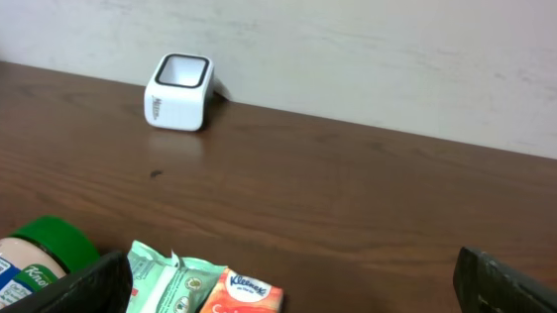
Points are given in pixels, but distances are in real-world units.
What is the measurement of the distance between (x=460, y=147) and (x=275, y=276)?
0.454 meters

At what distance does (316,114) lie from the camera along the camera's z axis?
60.0cm

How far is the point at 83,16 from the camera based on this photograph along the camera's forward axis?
0.588m

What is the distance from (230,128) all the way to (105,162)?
190 mm

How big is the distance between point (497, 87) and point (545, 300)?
22.51 inches

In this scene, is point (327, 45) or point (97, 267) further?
point (327, 45)

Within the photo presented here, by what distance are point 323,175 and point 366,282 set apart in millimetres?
172

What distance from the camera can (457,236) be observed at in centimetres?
36.2

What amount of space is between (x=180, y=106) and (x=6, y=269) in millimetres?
317

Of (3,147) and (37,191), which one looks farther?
(3,147)

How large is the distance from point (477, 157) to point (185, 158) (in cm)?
47.7

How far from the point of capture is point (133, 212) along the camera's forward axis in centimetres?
33.9

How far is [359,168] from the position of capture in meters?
0.465

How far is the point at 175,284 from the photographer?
0.233m

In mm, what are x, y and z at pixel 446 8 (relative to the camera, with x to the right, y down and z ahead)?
(256, -225, 480)

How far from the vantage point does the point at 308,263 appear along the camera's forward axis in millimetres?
305

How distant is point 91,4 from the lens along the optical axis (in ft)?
1.890

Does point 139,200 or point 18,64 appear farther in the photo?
point 18,64

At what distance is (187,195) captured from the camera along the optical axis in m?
0.372

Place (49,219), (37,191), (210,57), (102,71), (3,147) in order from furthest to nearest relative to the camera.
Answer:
(102,71), (210,57), (3,147), (37,191), (49,219)

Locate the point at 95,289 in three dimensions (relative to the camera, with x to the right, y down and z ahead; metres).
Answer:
(-0.045, 0.033, 0.080)

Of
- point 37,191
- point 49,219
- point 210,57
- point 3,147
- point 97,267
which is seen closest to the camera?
point 97,267

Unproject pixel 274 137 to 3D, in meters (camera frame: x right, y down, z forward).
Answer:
(-0.006, -0.031, 0.516)
